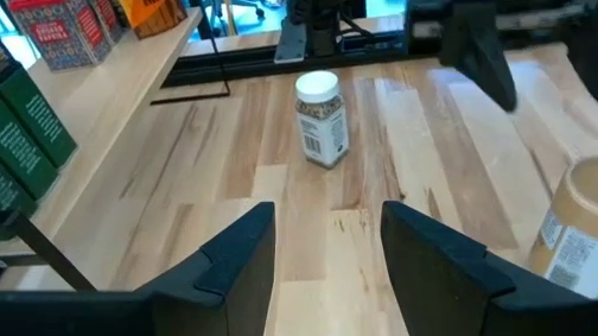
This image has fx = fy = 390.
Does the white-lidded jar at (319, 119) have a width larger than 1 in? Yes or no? Yes
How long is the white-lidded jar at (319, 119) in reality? It comes to about 4.5 in.
